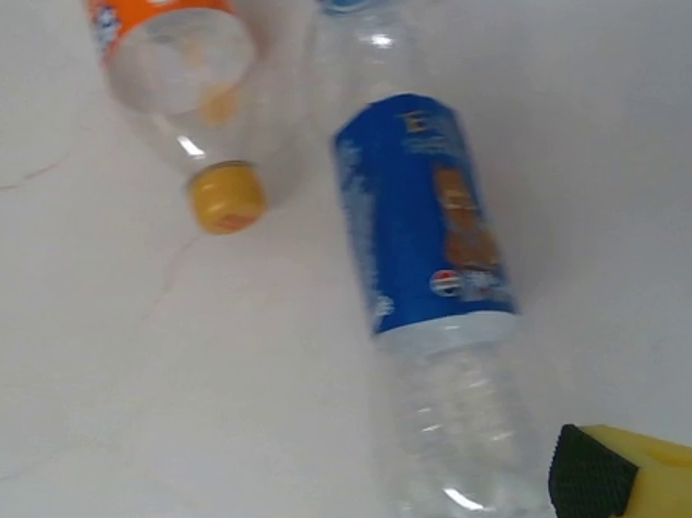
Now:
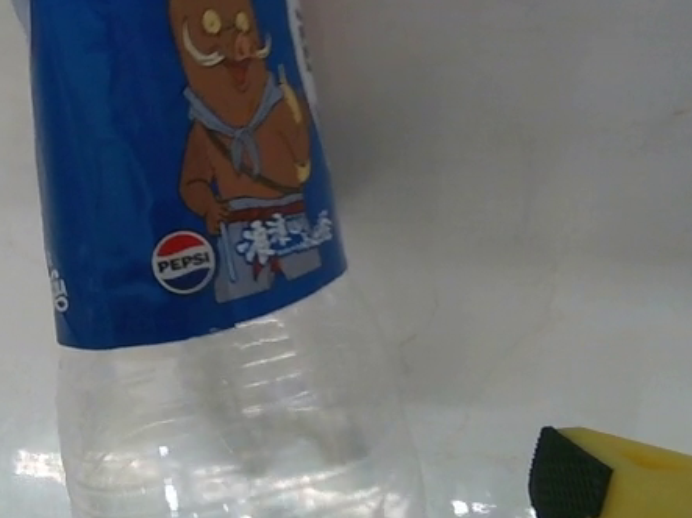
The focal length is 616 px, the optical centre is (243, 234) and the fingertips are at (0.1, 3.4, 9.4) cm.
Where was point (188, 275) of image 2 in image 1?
[448, 288]
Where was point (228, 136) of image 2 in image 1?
[462, 236]
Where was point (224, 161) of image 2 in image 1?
[461, 245]
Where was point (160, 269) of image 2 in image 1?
[434, 285]
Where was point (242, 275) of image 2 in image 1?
[474, 291]
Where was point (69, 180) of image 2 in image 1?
[390, 253]
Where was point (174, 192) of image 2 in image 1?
[440, 253]
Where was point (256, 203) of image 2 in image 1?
[477, 264]
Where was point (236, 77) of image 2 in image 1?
[463, 215]
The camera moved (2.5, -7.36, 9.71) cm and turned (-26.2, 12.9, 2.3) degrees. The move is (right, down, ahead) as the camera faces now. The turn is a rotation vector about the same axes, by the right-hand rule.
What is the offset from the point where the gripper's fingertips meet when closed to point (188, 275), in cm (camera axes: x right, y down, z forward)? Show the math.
Same point in image 1: (448, 288)
Lens distortion: small
Without the rotation = (448, 288) rotated by (26.2, -12.9, -2.3) degrees = (305, -7)
Disparity in y = -7 - 275 = -282 px
Pixels from centre = -7 - 234 = -241 px
Depth = (focal length · move down - pixels from centre · move ahead) / disparity = (616 · (-7.36) - (-241) · 9.71) / (-282) = (-4533.76 - (-2340.11)) / (-282) = -2193.65 / (-282) = 7.8 cm
Right of the camera = (x - centre x) · depth / focal length = (188 - 243) · 7.8 / 616 = -0.7 cm
Down from the camera = (y - centre y) · depth / focal length = (275 - 234) · 7.8 / 616 = 0.5 cm
From the fingertips = (right, down, depth) - fingertips = (-0.7, 0.5, 7.8) - (0.1, 3.4, 9.4) = (-0.8, -2.9, -1.6) cm
Between the fingers? no
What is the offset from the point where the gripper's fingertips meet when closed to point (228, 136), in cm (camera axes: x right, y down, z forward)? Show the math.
Same point in image 1: (462, 236)
Lens distortion: small
Without the rotation = (462, 236) rotated by (26.2, -12.9, -2.3) degrees = (322, -66)
Disparity in y = -66 - 136 = -202 px
Pixels from centre = -66 - 234 = -300 px
Depth = (focal length · move down - pixels from centre · move ahead) / disparity = (616 · (-7.36) - (-300) · 9.71) / (-202) = (-4533.76 - (-2913)) / (-202) = -1620.76 / (-202) = 8.0 cm
Right of the camera = (x - centre x) · depth / focal length = (228 - 243) · 8.0 / 616 = -0.2 cm
Down from the camera = (y - centre y) · depth / focal length = (136 - 234) · 8.0 / 616 = -1.3 cm
From the fingertips = (right, down, depth) - fingertips = (-0.2, -1.3, 8.0) - (0.1, 3.4, 9.4) = (-0.3, -4.7, -1.4) cm
Between the fingers? no
